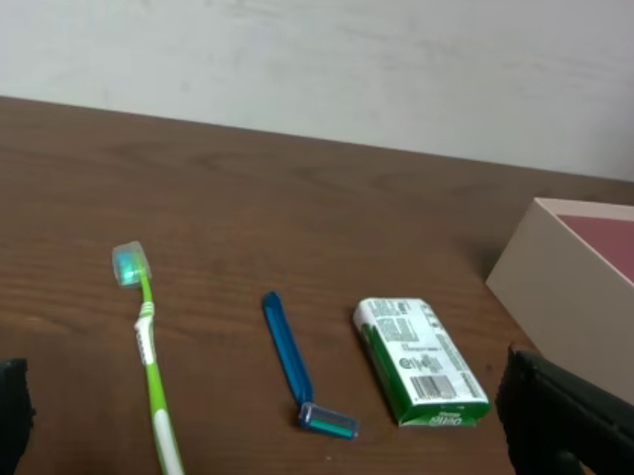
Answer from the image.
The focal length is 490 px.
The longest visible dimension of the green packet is 86 mm.
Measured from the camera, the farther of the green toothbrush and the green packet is the green toothbrush.
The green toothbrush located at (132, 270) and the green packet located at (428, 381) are 205 mm apart.
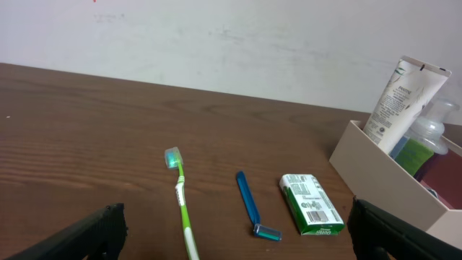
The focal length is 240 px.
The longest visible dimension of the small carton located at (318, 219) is 90 mm.
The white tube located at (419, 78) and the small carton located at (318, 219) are 233 mm apart.
